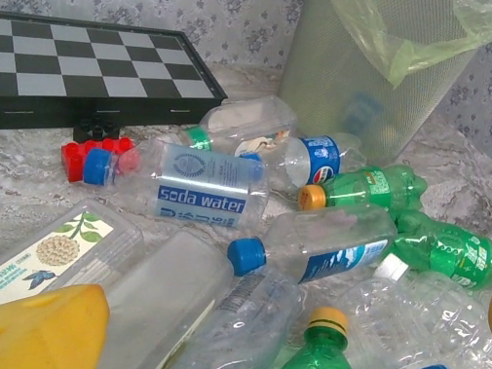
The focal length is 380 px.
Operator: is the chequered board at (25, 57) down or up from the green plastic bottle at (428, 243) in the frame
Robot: Up.
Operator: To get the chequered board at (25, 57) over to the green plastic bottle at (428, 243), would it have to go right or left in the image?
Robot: Right.
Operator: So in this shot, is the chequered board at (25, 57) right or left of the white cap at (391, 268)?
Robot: Left.
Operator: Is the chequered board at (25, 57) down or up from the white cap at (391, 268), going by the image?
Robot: Up.
